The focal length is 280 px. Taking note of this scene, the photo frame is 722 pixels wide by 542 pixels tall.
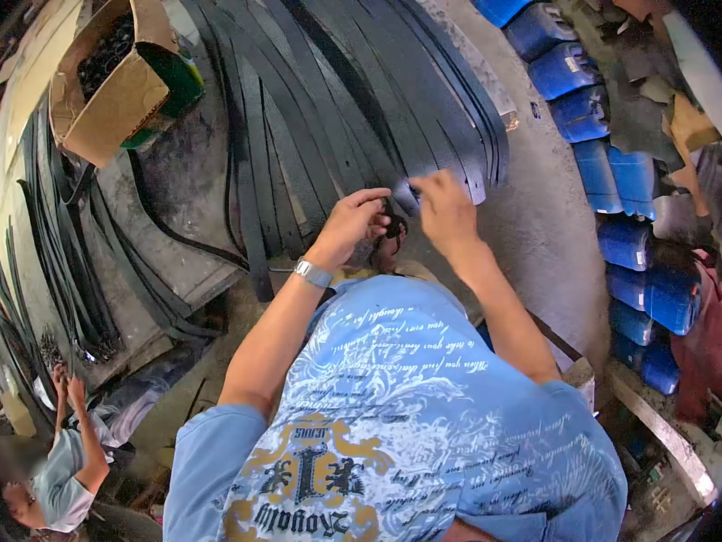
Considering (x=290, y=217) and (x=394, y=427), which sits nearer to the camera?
(x=394, y=427)

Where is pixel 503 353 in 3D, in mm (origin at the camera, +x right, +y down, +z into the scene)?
(211, 117, 356)

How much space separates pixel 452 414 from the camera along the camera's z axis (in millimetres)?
211

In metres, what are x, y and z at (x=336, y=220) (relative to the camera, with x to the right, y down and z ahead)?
(-0.033, -0.069, 0.379)

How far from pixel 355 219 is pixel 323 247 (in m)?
0.06

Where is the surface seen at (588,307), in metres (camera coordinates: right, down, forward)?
(1.784, 0.253, 1.604)

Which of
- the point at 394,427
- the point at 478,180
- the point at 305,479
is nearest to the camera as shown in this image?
the point at 305,479

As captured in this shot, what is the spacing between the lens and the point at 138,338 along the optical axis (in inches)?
21.91

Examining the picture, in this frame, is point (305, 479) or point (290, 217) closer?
point (305, 479)

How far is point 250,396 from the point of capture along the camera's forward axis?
0.30 meters

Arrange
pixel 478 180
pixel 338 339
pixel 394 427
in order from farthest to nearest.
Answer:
pixel 478 180, pixel 338 339, pixel 394 427

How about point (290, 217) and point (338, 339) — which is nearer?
point (338, 339)

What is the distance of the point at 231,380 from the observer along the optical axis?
307 millimetres

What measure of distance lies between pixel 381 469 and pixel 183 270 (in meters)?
0.56

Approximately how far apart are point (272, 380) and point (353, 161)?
0.38 m

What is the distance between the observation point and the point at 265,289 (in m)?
0.52

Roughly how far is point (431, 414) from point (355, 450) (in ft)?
0.25

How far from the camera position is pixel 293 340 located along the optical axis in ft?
1.15

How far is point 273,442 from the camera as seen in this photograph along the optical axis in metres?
0.19

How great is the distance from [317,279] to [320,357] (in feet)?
0.36

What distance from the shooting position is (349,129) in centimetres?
45.8

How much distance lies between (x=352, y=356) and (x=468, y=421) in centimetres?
13.4

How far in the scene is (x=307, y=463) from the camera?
0.16m
